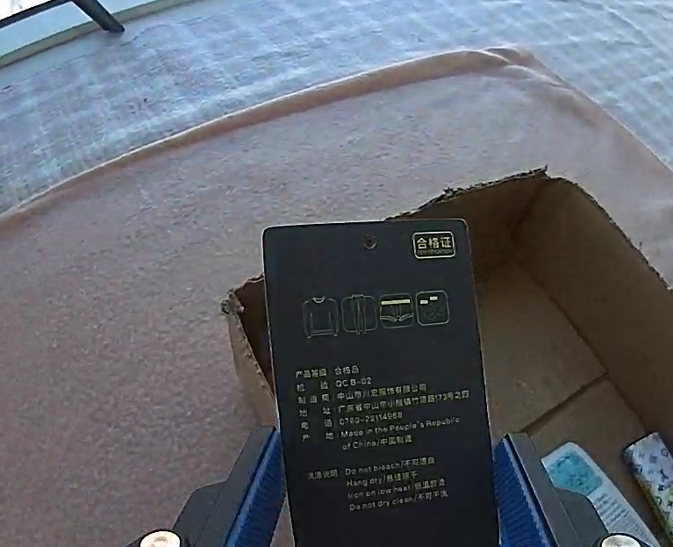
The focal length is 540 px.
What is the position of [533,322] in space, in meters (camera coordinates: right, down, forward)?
(0.098, 0.024, 0.257)

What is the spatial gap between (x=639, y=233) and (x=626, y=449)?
15.8 centimetres

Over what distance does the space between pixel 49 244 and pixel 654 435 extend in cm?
32.3

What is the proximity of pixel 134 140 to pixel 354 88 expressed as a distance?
0.497 feet

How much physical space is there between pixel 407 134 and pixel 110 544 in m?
0.29

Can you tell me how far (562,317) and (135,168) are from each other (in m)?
0.25

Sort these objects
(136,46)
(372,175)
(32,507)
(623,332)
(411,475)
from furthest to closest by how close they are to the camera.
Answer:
(136,46)
(372,175)
(623,332)
(32,507)
(411,475)

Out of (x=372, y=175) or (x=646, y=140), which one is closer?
(x=372, y=175)

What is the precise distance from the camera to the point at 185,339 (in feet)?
0.79

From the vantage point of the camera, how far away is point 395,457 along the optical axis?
112 mm

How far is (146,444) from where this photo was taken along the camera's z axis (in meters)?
0.21

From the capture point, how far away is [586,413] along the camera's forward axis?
0.761ft

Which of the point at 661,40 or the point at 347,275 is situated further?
the point at 661,40

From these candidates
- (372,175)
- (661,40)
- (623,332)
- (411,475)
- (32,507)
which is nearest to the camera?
(411,475)

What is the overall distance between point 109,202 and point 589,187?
30.0 cm

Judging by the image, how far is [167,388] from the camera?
22.7cm

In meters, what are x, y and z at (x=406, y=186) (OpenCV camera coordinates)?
(0.041, -0.051, 0.311)

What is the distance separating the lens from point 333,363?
0.375ft

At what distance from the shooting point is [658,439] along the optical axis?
213 millimetres

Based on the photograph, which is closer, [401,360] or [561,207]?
[401,360]

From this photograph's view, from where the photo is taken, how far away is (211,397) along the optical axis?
22.7 cm

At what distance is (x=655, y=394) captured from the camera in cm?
22.1

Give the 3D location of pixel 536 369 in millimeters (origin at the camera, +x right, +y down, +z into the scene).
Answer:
(95, 45, 242)
